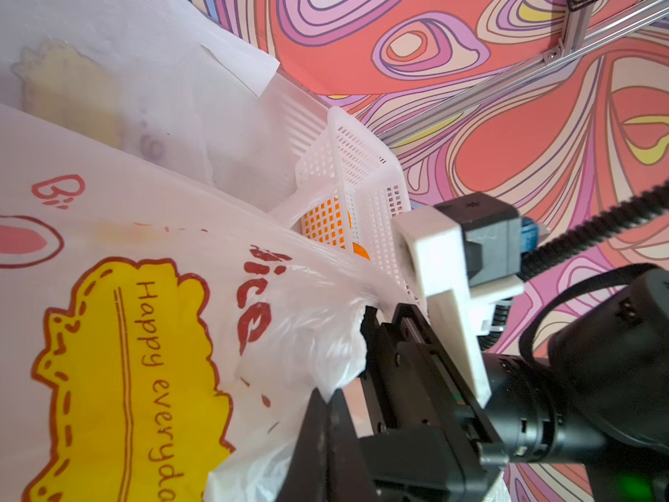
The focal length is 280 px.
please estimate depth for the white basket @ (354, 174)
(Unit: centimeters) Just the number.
54.2
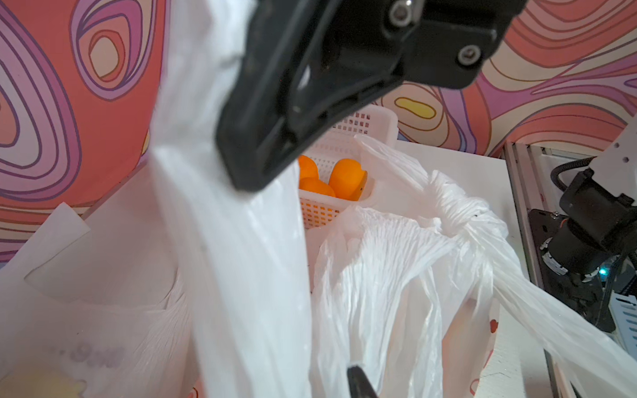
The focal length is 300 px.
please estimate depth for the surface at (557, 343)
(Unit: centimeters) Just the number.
15.8
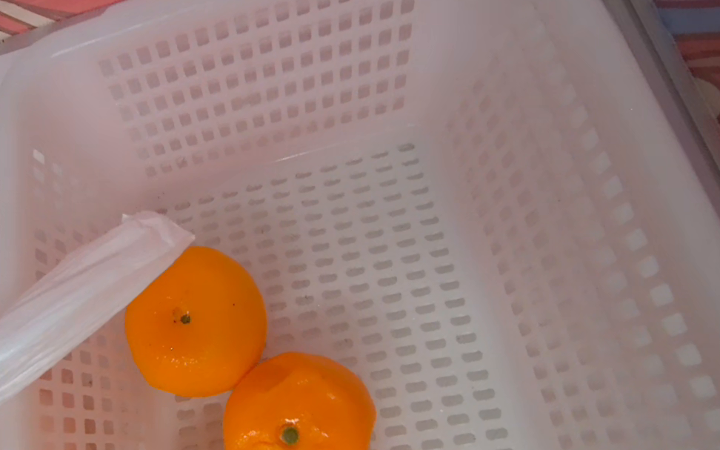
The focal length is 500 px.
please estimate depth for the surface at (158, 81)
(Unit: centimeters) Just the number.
26.7
